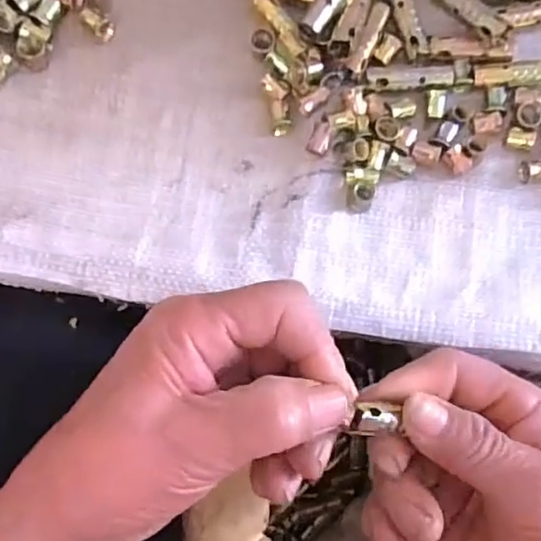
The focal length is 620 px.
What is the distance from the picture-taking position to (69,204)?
275mm

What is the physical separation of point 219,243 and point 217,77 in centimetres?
7.9

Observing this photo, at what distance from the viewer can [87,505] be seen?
0.651 ft

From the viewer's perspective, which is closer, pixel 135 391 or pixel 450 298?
pixel 135 391

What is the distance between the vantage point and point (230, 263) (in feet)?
0.89

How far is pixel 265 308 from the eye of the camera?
20.7 cm

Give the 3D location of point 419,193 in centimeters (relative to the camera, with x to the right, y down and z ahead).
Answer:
(6.9, -3.5, 28.5)

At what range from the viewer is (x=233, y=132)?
11.27 inches

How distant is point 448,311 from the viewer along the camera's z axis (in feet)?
0.89

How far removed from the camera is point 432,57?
11.38 inches

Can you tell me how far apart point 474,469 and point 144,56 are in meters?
0.23

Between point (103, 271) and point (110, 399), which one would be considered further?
point (103, 271)

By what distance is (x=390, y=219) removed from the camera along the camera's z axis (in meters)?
0.28

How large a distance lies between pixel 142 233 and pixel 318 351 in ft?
0.35

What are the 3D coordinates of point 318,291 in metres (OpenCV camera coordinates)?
(0.021, 0.009, 0.269)

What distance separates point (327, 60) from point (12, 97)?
0.14 m

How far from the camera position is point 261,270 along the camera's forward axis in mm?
270

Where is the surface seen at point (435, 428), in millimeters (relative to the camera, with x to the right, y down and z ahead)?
(58, 56, 216)

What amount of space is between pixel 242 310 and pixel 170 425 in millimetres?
44

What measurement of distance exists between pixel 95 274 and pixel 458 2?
206 mm
